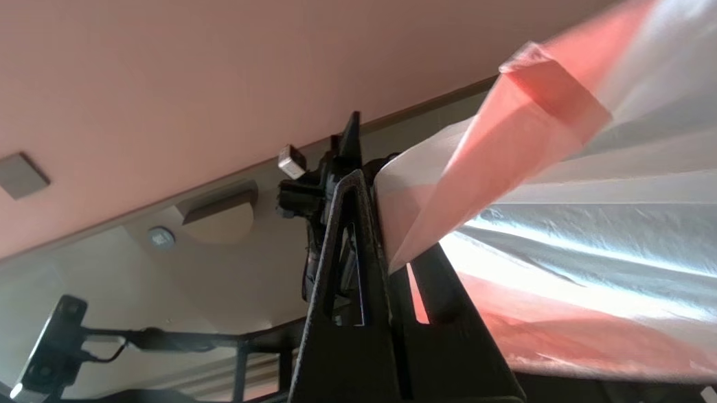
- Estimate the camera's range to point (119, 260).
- 1057 millimetres
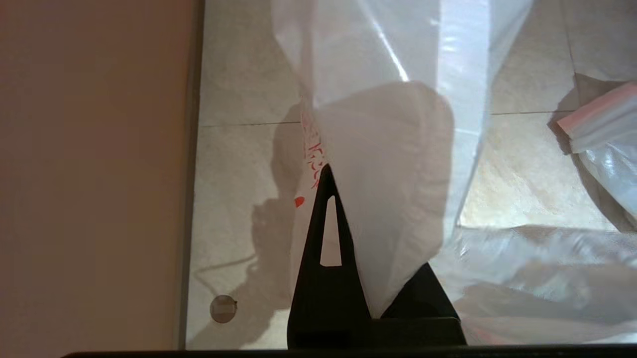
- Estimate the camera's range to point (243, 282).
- 744 millimetres
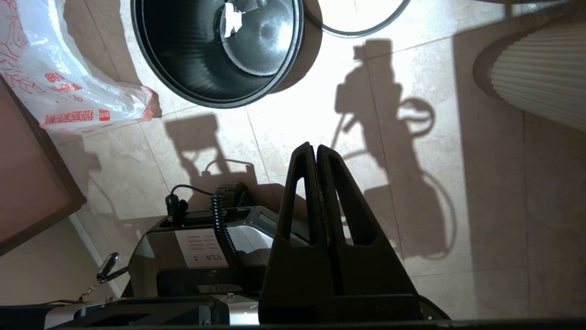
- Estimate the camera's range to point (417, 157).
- 724 millimetres
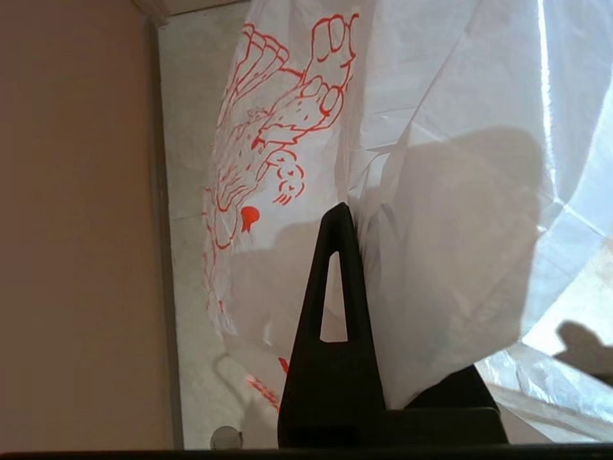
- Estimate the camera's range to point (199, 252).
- 855 millimetres
